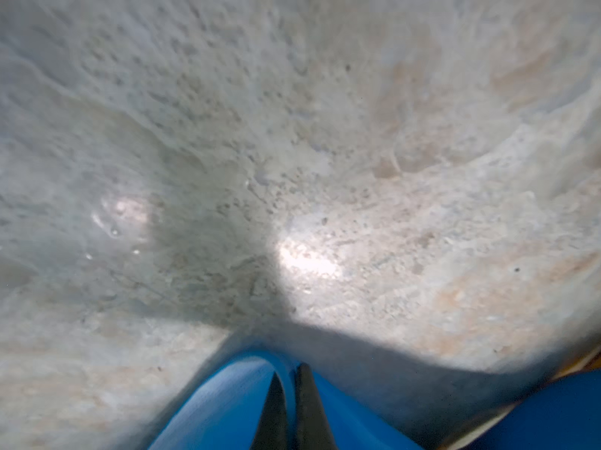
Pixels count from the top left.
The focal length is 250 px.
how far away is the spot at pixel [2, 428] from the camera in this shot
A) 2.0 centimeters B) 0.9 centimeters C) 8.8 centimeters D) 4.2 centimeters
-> C
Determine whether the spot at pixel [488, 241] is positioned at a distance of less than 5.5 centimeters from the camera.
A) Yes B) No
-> B
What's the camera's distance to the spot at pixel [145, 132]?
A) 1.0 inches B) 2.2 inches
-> B
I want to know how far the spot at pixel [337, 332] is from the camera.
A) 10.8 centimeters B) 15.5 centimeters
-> A
